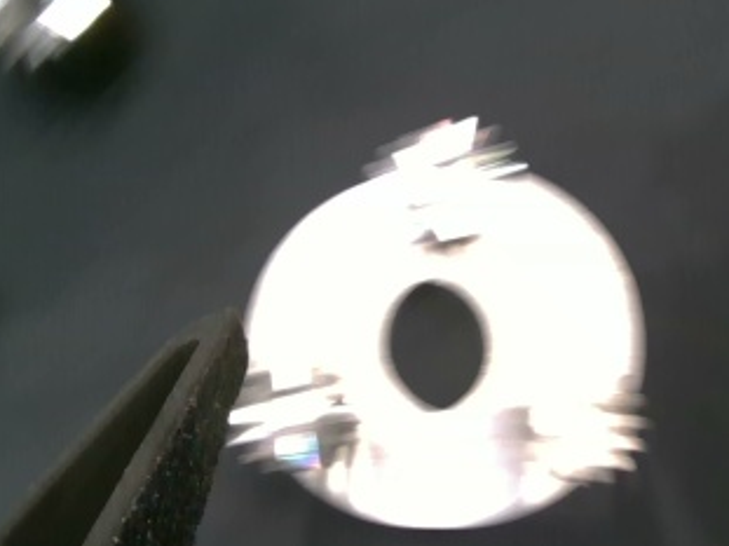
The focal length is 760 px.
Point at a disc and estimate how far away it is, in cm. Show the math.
Pixel: (530, 446)
Endpoints: (432, 529), (443, 121)
Apparent size = sqrt((443 - 432)^2 + (529 - 121)^2) = 408 px
Real size: about 15.3 cm
Depth = focal length * real size / apparent size = 760 * 15.3 / 408 = 28.5 cm
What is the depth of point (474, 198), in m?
0.28
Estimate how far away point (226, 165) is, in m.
0.30
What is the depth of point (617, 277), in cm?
28.1
